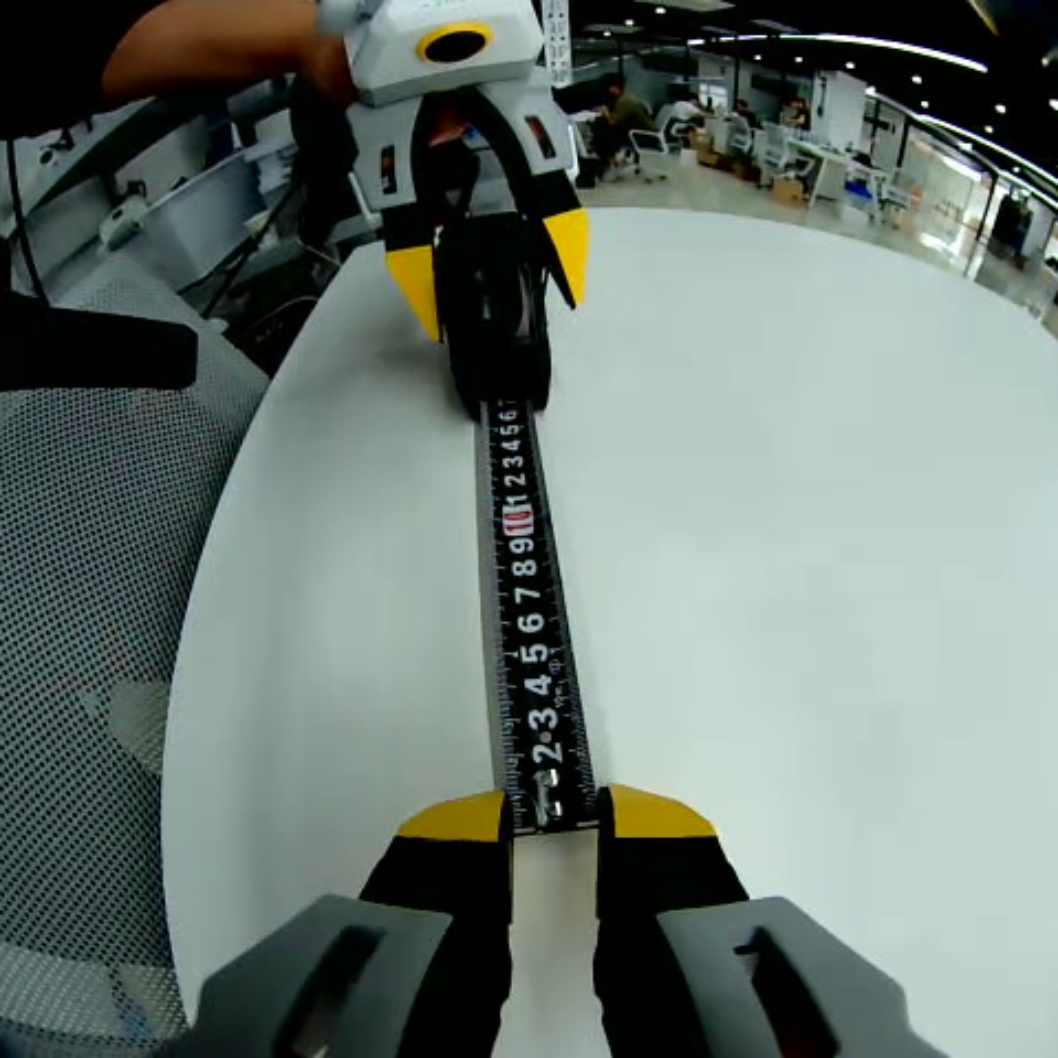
The tape measure width in inches? Tell me briefly.
roughly 1.0 inches
Range to the tape measure in inches? Tell me briefly.
4.4 inches or so.
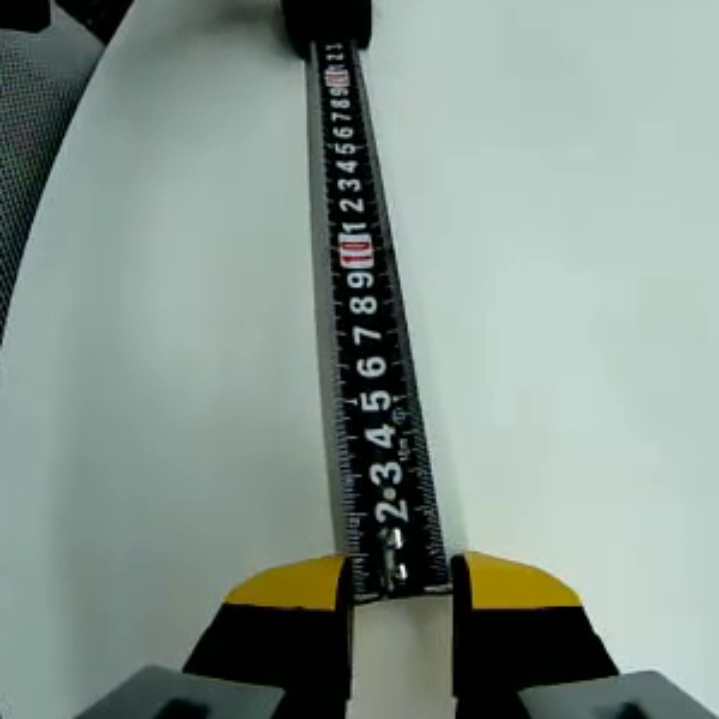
Range to the tape measure at (384, 485) in inches? Tell me briefly.
4.6 inches or so.
